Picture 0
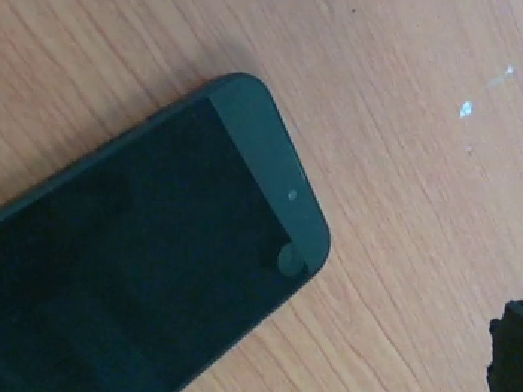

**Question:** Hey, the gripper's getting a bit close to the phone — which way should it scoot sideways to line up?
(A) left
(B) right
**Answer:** (A) left

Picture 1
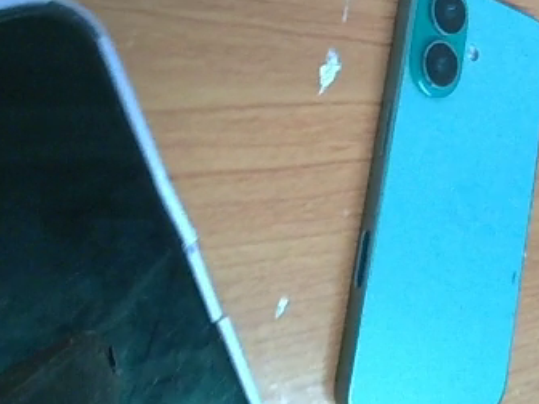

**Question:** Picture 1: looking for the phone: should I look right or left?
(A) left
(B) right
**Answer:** (B) right

